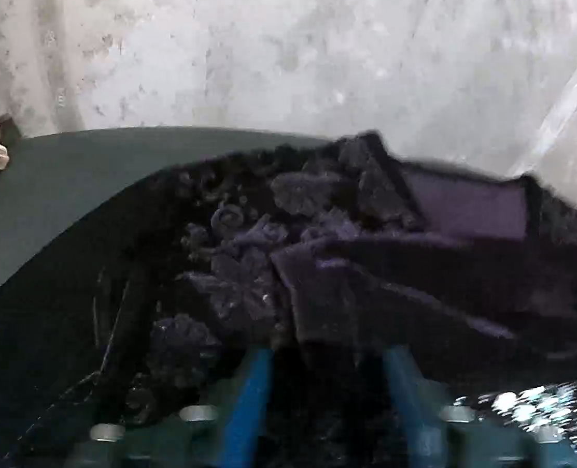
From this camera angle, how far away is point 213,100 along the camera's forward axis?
27.3cm

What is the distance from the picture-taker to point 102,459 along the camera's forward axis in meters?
0.051

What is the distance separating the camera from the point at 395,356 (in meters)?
0.097

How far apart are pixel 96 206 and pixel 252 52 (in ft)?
0.560

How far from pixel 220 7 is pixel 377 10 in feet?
0.400

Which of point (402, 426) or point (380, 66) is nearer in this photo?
point (402, 426)

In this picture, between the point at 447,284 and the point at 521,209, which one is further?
the point at 521,209

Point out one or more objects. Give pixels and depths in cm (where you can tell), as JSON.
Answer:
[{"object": "dark purple velvet garment", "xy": [437, 268], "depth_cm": 16.7}, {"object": "sequinned panel", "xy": [540, 403]}]

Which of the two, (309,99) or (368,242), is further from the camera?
(309,99)

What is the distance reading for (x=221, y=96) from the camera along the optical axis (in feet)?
0.884

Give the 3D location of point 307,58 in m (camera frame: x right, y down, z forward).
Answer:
(0.012, -0.149, 0.241)

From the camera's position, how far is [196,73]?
25.0 centimetres

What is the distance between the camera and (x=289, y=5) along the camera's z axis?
0.202 m

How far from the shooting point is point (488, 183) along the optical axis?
0.245m

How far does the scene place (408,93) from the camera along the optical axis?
0.260 metres

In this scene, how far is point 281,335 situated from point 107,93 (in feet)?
0.906

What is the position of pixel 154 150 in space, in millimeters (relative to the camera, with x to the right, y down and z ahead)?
(-105, -65, 227)

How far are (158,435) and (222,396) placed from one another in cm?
2.3
